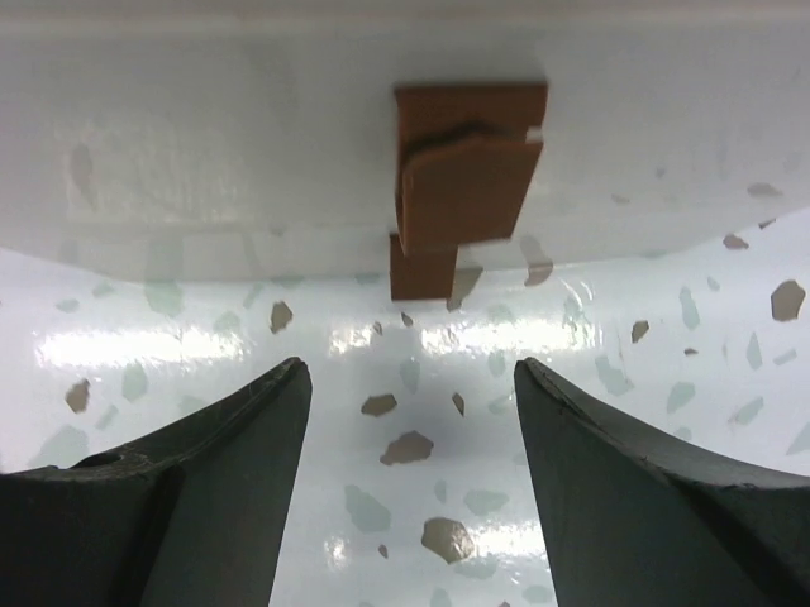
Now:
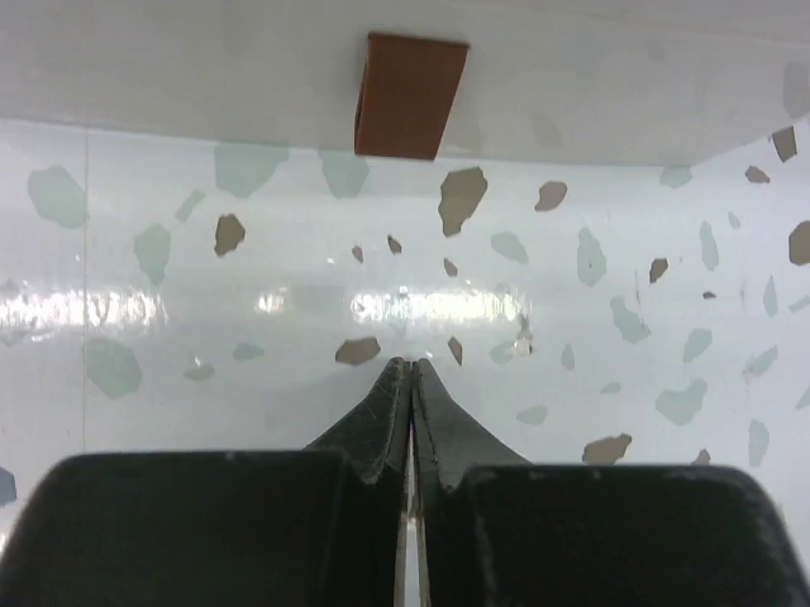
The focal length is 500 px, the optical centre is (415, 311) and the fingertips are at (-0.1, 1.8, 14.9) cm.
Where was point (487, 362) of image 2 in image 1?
[486, 413]
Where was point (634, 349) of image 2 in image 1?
[619, 401]
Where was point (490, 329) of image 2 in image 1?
[488, 386]
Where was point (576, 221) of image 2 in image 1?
[562, 293]
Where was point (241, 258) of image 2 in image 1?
[290, 334]
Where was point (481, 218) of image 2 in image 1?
[478, 294]
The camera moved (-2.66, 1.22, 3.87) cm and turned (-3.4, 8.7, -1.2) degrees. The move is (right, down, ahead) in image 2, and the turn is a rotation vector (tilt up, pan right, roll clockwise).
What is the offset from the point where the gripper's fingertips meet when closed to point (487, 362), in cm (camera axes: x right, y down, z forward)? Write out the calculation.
Same point in image 1: (486, 413)
Lens distortion: small
With the camera's turn undone = (486, 413) rotated by (3.4, -8.7, 1.2) degrees = (407, 382)
Shift in x = 407 - 487 = -80 px
Pixels from centre = 407 - 415 = -8 px
Depth = (focal length × move right - pixels from centre × move ahead) / shift = (500 × (-2.66) - (-8) × 3.87) / (-80) = (-1330 - (-30.96)) / (-80) = -1299.04 / (-80) = 16.2 cm
Right of the camera = (x - centre x) × depth / focal length = (487 - 415) × 16.2 / 500 = 2.3 cm
Down from the camera = (y - centre y) × depth / focal length = (362 - 311) × 16.2 / 500 = 1.7 cm
Offset = (right, down, depth) - fingertips = (2.3, 1.7, 16.2) - (-0.1, 1.8, 14.9) = (2.4, -0.1, 1.3) cm
Would the fingertips close on that exact spot? maybe
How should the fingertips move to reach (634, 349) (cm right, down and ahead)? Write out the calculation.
Same point in image 1: (619, 401)
Lens distortion: small
With the camera's turn undone = (619, 401) rotated by (3.4, -8.7, 1.2) degrees = (532, 370)
Shift in x = 532 - 634 = -102 px
Pixels from centre = 532 - 415 = 117 px
Depth = (focal length × move right - pixels from centre × move ahead) / shift = (500 × (-2.66) - 117 × 3.87) / (-102) = (-1330 - 452.79) / (-102) = -1782.79 / (-102) = 17.5 cm
Right of the camera = (x - centre x) × depth / focal length = (634 - 415) × 17.5 / 500 = 7.7 cm
Down from the camera = (y - centre y) × depth / focal length = (349 - 311) × 17.5 / 500 = 1.3 cm
Offset = (right, down, depth) - fingertips = (7.7, 1.3, 17.5) - (-0.1, 1.8, 14.9) = (7.8, -0.5, 2.6) cm
Would the fingertips close on that exact spot? no
